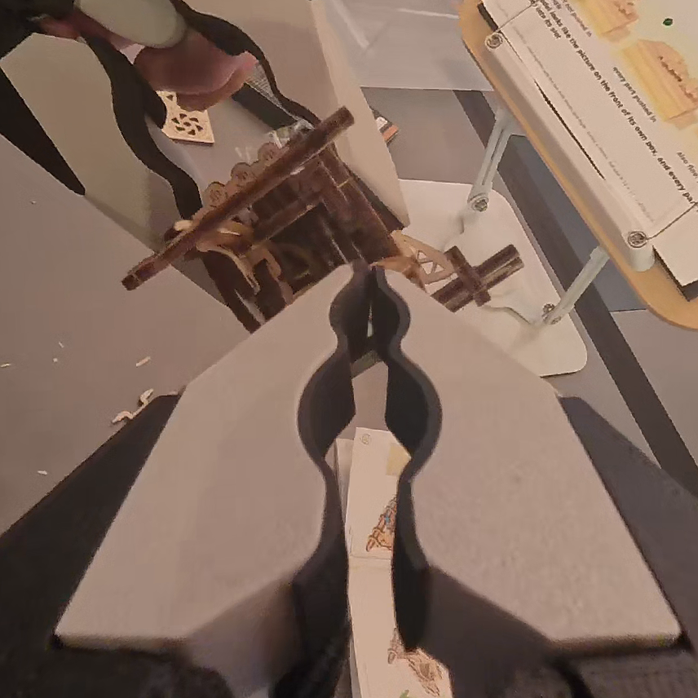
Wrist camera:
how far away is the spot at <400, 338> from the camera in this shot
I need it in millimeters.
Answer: Roughly 108mm.
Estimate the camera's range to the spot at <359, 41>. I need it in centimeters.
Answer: Roughly 65.4cm.
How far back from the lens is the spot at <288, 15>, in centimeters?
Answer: Roughly 17.1cm.
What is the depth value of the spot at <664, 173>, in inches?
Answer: Roughly 17.1in.
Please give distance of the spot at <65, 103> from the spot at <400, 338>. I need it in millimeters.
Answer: Roughly 129mm.
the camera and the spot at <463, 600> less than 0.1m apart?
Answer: Yes.
